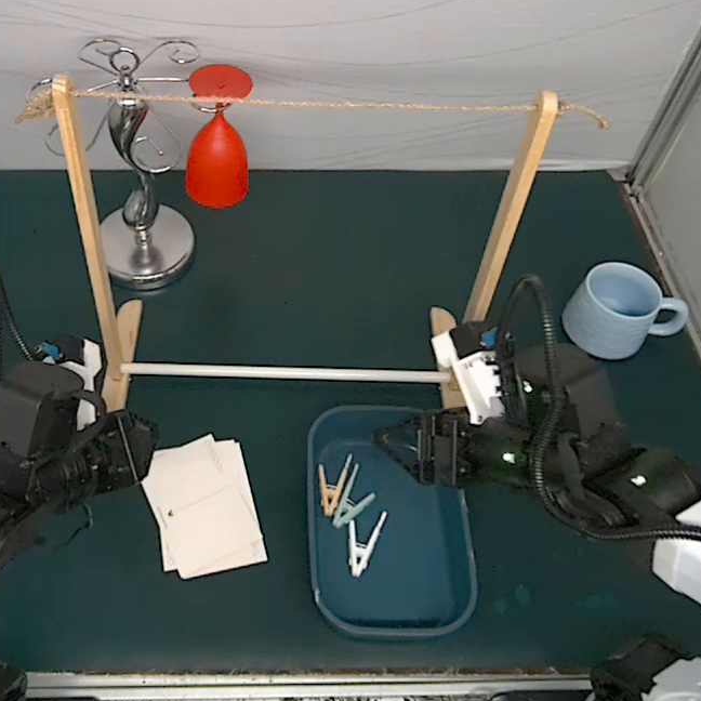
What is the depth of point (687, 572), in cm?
54.6
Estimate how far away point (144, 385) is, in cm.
100.6
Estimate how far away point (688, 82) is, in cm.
112.2
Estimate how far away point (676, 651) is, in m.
0.663
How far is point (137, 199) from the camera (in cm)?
106.6
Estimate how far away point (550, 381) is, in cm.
60.8
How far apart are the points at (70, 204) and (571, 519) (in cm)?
50.8
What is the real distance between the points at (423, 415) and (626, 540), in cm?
19.1
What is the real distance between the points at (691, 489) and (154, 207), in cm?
71.0
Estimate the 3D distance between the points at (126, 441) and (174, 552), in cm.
23.9
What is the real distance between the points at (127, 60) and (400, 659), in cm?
69.8
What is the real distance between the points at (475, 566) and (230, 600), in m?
0.261
